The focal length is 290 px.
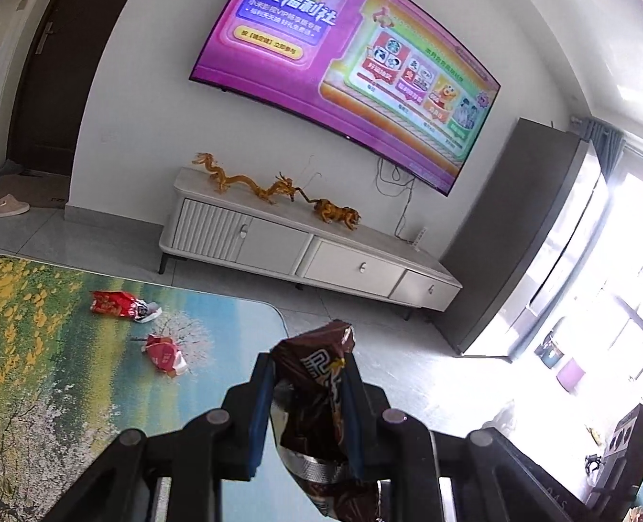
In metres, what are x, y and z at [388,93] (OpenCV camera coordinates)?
(0.337, -0.830, 1.258)

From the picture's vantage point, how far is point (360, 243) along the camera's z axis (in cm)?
142.8

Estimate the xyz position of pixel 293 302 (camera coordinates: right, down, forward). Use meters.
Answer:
(-0.142, 0.209, 1.468)

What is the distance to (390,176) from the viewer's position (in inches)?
63.47

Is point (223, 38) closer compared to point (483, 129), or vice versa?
point (223, 38)

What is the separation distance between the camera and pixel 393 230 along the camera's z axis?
181.9cm

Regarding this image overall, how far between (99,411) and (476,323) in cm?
200.3

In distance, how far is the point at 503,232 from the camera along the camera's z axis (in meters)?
1.70

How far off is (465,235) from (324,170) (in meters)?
1.21

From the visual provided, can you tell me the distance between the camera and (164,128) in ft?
3.58

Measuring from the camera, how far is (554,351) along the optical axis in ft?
8.72

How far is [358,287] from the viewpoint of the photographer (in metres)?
1.58

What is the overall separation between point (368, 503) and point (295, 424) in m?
0.05

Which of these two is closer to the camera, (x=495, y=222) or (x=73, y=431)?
(x=73, y=431)

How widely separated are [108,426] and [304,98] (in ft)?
4.33

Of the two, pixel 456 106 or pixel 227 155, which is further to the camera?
pixel 456 106

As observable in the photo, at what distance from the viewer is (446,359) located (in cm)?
169.2

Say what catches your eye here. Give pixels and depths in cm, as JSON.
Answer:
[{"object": "small red wrapper", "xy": [163, 354], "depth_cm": 30.6}, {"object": "large TV", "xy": [344, 72], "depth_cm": 114.6}, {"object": "white TV cabinet", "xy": [301, 254], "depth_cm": 134.6}, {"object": "larger red wrapper", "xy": [119, 304], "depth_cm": 32.7}, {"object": "brown snack bag", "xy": [318, 402], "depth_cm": 10.6}]
